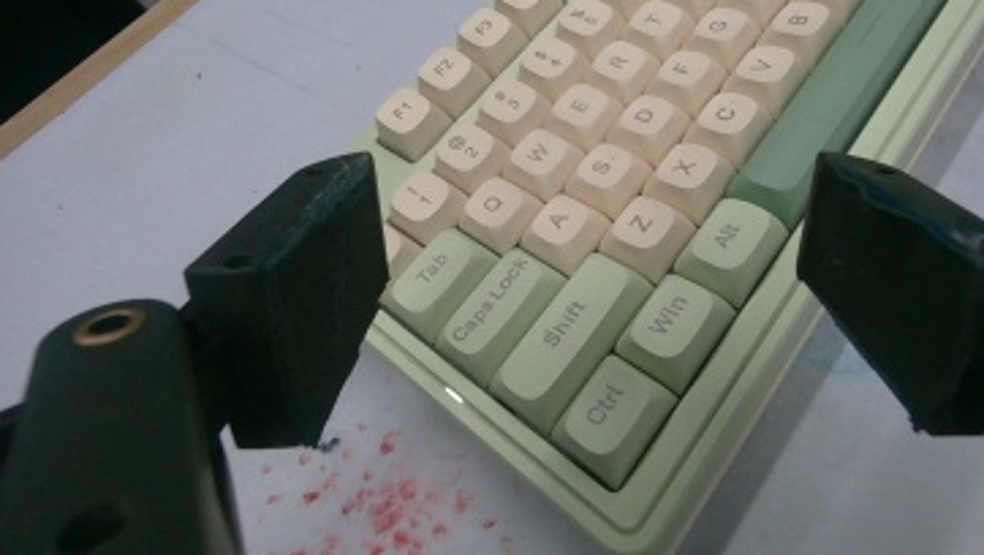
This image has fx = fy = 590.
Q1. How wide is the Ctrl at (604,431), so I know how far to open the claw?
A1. Approximately 1.7 centimetres.

